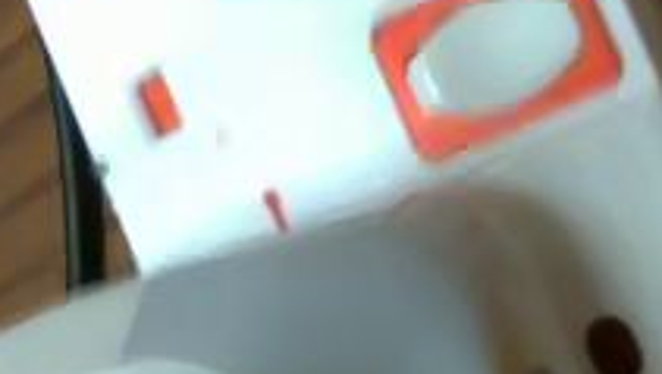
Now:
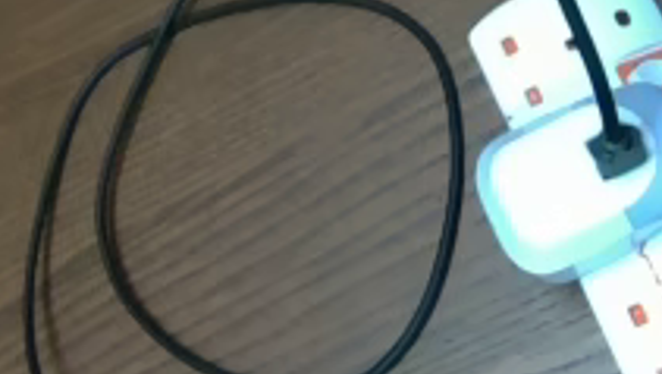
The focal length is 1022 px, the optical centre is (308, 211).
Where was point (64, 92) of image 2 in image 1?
out of view
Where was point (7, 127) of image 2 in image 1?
out of view
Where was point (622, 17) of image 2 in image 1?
out of view
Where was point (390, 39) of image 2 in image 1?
out of view
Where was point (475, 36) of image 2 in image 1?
out of view
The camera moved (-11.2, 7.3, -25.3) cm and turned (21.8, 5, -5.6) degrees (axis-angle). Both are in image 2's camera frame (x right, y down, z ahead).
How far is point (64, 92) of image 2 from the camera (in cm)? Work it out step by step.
In image 1: out of view, so can't triangulate
Depth ~ 50.1 cm
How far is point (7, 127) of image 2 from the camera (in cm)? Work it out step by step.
In image 1: out of view, so can't triangulate
Depth ~ 51.3 cm
